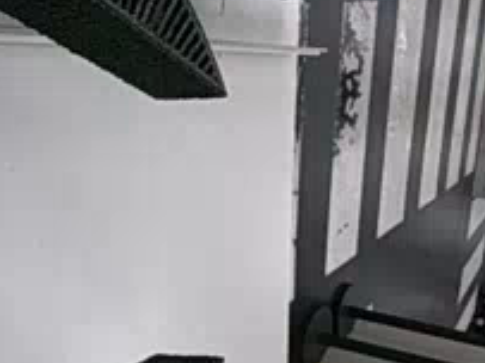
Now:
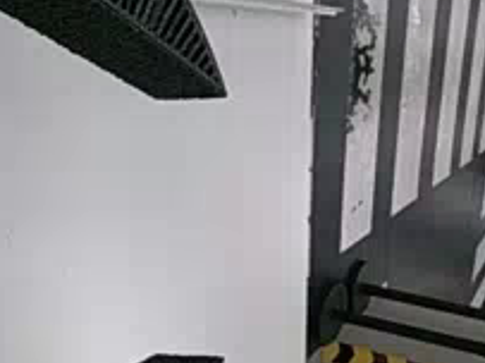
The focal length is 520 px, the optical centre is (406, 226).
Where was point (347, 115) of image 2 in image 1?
[334, 139]
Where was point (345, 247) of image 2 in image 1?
[330, 269]
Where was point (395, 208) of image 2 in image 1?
[381, 231]
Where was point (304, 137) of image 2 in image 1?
[287, 172]
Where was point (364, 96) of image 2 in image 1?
[351, 120]
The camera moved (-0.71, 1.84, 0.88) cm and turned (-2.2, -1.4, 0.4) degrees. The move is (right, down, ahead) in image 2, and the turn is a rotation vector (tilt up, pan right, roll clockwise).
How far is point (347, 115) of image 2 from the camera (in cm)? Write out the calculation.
Match in image 1: (334, 139)
Lens distortion: small
Corrected for the turn = (334, 139) rotated by (2.2, 1.4, -0.4) degrees = (346, 119)
Disparity in y = 119 - 115 = 4 px, too small to triangulate
Depth by eye ~ 244.9 cm
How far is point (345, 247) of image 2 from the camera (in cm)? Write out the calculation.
Match in image 1: (330, 269)
Lens distortion: small
Corrected for the turn = (330, 269) rotated by (2.2, 1.4, -0.4) degrees = (343, 249)
Disparity in x = 343 - 345 = -2 px, too small to triangulate
Depth by eye ~ 273.1 cm
